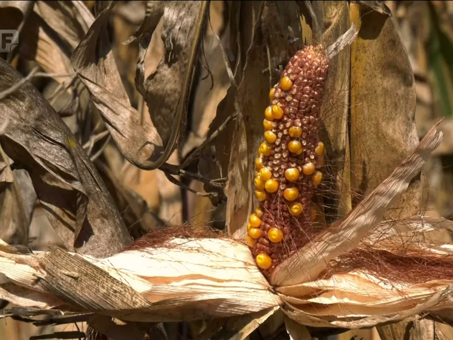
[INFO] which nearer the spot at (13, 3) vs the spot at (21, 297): The spot at (21, 297).
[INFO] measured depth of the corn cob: 627 mm.
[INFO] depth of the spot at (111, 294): 595 mm.
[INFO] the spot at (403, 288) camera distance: 639 mm.
